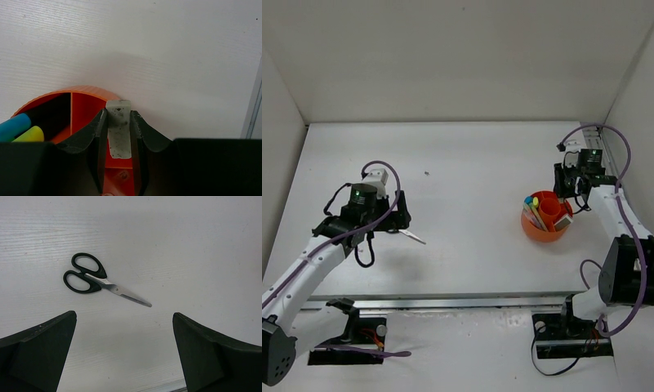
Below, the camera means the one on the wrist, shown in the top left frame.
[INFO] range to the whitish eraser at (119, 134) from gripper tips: 1.8cm
